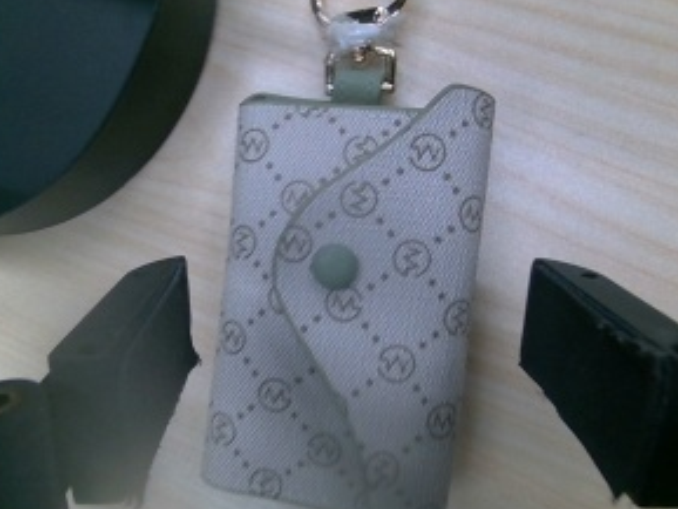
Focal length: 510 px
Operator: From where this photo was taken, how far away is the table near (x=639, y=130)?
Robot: approximately 13.5 cm
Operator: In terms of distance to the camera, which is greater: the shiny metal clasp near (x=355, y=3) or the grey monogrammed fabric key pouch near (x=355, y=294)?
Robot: the shiny metal clasp
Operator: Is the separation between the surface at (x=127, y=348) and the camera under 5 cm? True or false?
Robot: false
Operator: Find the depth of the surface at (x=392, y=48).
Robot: approximately 13.4 cm
